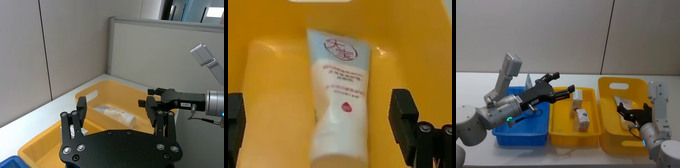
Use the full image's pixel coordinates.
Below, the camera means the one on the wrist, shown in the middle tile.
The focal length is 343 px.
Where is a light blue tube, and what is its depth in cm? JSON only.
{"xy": [339, 98], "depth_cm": 32.4}
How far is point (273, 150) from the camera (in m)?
0.330
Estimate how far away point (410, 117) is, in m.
0.161
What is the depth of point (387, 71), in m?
0.394
